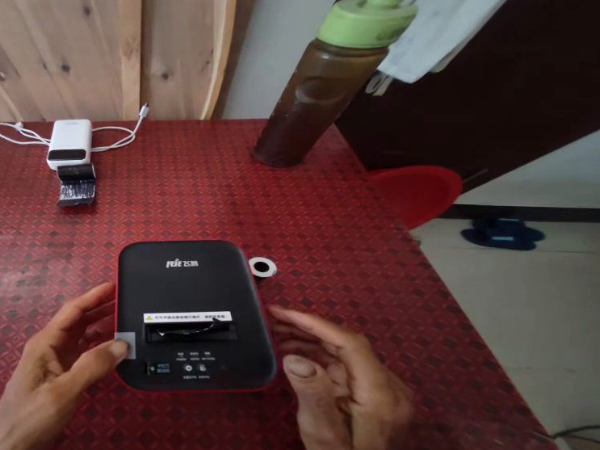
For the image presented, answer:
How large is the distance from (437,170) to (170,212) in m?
1.185

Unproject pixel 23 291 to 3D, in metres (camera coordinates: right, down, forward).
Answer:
(-0.297, 0.103, 0.198)

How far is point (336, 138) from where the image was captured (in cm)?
64.0

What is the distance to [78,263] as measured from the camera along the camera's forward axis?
0.830 ft

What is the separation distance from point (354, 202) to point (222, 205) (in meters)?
0.207

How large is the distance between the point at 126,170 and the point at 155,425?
457 mm

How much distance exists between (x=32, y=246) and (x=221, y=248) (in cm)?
26.1

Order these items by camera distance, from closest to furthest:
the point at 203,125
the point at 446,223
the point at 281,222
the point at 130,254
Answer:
1. the point at 130,254
2. the point at 281,222
3. the point at 203,125
4. the point at 446,223

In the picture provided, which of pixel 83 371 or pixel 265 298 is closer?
pixel 83 371

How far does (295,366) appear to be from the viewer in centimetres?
18.3

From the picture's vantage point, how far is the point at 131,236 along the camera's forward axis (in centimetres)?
31.3

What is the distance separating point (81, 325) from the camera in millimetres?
175

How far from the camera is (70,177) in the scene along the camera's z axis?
1.040 ft

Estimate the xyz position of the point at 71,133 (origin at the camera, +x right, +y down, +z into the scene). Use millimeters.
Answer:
(-351, -226, 354)

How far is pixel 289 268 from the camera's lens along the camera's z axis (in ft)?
1.289

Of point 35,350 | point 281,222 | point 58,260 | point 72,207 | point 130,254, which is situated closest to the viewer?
point 35,350

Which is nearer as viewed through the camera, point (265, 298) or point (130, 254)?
point (130, 254)

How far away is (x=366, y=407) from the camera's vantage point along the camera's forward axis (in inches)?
7.80

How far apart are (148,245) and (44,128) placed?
0.483m

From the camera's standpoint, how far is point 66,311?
14.8cm

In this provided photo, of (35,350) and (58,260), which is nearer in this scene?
(35,350)

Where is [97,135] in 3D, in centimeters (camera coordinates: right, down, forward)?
(-34.7, -24.5, 42.1)

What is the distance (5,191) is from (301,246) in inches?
18.61
